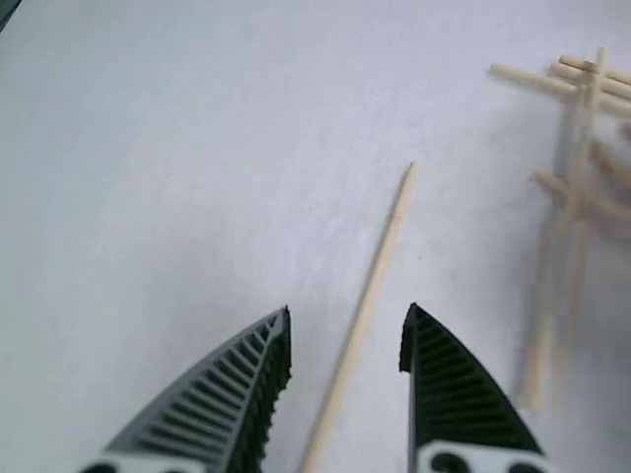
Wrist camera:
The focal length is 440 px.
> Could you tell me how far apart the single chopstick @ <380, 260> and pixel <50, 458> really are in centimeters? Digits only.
18.0
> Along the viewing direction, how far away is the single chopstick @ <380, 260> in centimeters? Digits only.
21.2
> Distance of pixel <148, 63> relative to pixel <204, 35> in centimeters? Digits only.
4.8
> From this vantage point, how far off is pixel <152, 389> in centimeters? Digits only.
21.1
